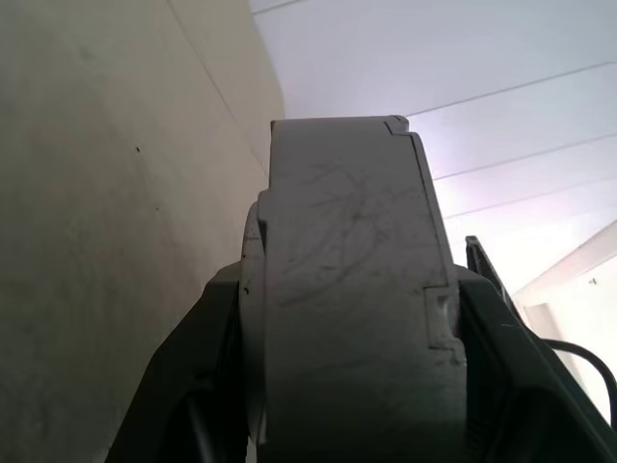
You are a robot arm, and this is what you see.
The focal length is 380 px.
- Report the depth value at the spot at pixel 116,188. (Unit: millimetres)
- 129 mm or so.
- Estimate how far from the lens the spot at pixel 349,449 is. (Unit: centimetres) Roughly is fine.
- 6 cm.
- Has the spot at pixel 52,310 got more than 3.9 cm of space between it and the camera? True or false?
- True
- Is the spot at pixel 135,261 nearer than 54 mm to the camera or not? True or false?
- False
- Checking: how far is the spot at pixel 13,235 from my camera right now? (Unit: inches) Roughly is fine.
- Around 3 in.
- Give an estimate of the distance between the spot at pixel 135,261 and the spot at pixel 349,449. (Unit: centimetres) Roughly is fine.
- Somewhere around 10 cm.
